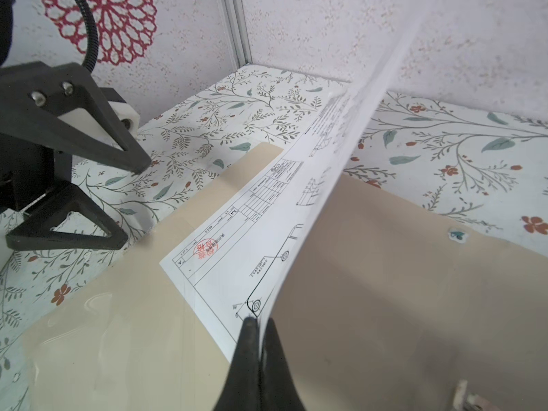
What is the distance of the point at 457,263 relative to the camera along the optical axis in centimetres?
17.9

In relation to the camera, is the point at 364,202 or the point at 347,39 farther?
the point at 347,39

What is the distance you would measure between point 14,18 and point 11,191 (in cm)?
32.4

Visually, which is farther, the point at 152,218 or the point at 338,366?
the point at 152,218

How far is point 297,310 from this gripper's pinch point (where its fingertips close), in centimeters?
8.5

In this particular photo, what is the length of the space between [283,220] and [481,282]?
0.150m

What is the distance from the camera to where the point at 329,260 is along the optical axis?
194mm

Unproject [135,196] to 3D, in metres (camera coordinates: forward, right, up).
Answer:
(0.287, -0.181, 0.012)

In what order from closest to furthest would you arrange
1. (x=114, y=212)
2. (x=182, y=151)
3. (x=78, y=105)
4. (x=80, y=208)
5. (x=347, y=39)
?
1. (x=78, y=105)
2. (x=80, y=208)
3. (x=114, y=212)
4. (x=182, y=151)
5. (x=347, y=39)

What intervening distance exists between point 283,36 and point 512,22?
1.122 ft

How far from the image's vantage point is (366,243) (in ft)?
0.653

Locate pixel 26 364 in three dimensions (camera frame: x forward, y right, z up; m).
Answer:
(0.176, -0.201, -0.121)

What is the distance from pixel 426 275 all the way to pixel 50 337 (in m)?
0.309

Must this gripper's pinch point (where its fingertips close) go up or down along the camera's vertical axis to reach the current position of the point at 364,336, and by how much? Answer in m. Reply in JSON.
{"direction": "down", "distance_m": 0.033}

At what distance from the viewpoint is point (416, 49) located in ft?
1.088

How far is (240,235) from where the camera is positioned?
0.224 meters

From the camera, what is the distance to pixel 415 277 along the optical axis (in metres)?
0.177

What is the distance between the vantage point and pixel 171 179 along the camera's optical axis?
296 mm

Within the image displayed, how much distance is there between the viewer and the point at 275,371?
6.7cm

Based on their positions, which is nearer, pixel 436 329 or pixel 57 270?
pixel 436 329

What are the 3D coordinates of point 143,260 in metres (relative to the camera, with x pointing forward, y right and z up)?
(0.223, -0.131, -0.051)

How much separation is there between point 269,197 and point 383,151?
139 millimetres

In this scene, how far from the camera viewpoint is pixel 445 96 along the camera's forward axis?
0.340m

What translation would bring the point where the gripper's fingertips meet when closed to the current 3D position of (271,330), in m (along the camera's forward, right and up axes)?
(-0.010, 0.006, 0.005)

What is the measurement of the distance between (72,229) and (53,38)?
30.0 cm

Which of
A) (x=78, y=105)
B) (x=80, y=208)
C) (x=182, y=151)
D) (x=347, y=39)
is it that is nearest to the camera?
(x=78, y=105)

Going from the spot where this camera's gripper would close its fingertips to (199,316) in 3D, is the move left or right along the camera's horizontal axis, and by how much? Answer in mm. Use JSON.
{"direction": "left", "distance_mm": 52}
